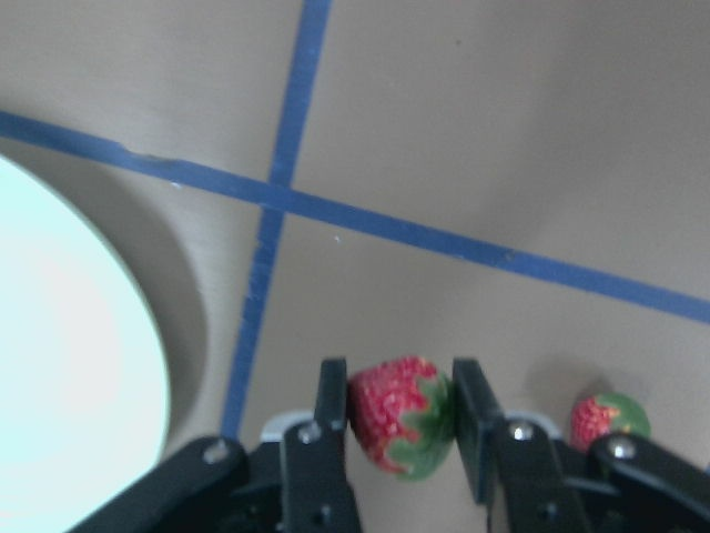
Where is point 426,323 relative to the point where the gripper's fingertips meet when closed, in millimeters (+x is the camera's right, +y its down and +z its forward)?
(20, -9, 99)

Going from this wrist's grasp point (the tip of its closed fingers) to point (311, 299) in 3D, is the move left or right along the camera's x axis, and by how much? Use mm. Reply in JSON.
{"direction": "left", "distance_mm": 37}

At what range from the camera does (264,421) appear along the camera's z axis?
10.89 inches

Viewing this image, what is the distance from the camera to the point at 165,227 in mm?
242

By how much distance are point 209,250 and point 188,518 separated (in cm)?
16.6

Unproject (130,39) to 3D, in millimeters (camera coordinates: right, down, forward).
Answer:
(-100, -96, 221)

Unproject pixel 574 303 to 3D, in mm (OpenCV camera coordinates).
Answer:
(101, 19, 250)

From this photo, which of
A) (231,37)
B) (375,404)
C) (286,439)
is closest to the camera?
(286,439)

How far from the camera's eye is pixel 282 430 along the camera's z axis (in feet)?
0.374

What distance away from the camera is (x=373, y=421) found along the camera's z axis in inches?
5.34

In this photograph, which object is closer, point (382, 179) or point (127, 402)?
point (382, 179)

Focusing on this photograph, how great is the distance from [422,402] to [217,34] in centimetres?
17.4

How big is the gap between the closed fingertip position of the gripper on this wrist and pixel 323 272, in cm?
10.3

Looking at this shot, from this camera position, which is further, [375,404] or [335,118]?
[335,118]

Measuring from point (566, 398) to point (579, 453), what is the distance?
170mm

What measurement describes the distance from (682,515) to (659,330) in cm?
19.0

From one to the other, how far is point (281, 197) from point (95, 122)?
0.089 meters

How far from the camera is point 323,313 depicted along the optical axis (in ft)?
0.845

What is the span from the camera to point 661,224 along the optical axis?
23.6 centimetres

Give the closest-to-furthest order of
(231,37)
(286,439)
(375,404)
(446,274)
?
(286,439)
(375,404)
(231,37)
(446,274)

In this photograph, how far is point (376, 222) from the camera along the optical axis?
0.794ft

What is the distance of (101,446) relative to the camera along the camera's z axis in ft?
0.864

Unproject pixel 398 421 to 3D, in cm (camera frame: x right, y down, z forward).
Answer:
(0.9, 4.0, 13.3)

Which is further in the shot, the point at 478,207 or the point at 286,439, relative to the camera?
the point at 478,207

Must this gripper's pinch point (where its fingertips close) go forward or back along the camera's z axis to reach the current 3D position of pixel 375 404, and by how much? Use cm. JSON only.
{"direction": "back", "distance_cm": 2.2}

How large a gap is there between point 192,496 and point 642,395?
0.809ft

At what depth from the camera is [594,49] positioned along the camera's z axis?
21.3 cm
